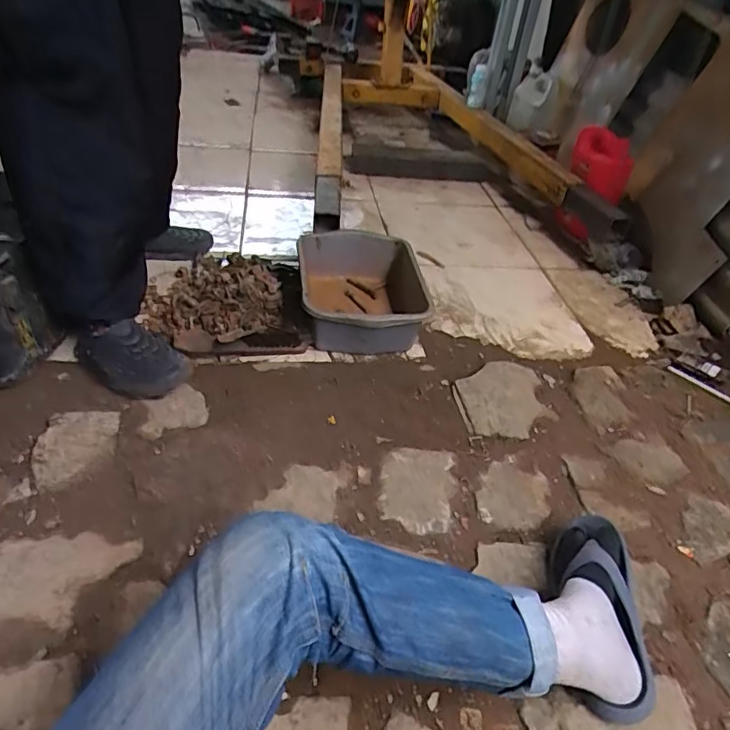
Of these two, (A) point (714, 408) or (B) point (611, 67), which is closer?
(A) point (714, 408)

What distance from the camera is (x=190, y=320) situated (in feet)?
3.65

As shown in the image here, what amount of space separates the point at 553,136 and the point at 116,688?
182.3 cm

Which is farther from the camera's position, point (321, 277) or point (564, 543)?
point (321, 277)

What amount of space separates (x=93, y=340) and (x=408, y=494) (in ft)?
1.92

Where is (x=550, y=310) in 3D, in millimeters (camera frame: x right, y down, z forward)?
(441, -130, 1283)

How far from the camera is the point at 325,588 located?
1.601 feet

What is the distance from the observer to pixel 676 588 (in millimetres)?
752

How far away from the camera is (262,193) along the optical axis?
1628 millimetres

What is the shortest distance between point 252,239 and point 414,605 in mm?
1132

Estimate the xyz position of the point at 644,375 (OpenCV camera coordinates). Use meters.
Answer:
(0.585, 0.022, 1.128)

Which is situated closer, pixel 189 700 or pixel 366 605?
pixel 189 700

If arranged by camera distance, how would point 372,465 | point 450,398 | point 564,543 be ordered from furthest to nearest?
point 450,398, point 372,465, point 564,543

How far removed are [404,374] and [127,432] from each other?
0.52 metres

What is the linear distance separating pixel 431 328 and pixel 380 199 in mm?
631

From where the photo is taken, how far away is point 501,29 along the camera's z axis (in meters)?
1.71

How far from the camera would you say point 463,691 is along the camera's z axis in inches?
25.25

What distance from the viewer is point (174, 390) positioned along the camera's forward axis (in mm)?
916

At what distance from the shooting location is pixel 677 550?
79.7 cm

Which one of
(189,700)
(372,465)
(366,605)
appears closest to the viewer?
(189,700)

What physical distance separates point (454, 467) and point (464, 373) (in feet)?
0.84

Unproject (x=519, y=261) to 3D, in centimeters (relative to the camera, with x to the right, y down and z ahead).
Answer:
(41.3, -27.8, 144.7)

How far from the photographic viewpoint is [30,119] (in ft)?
2.32
